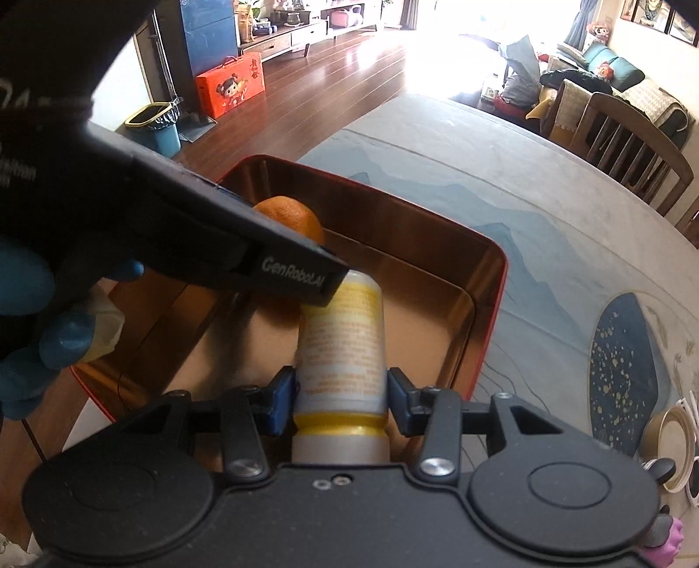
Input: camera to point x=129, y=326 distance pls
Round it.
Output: 17 centimeters.
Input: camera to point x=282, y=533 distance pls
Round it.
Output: 4 centimeters.
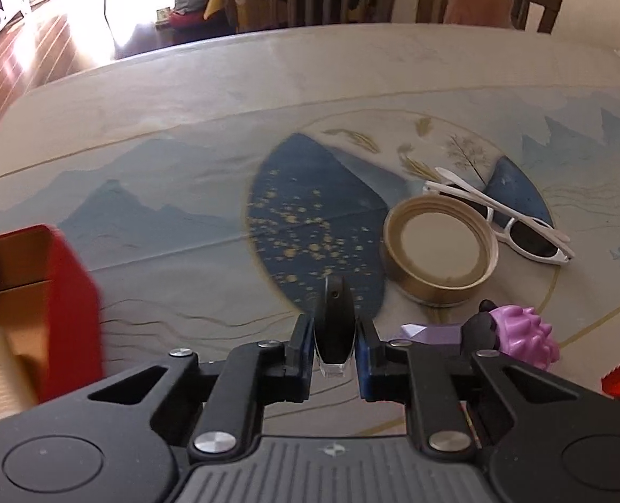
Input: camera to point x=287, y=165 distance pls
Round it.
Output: 31 centimeters.
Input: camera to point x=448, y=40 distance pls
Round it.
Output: 47 centimeters.
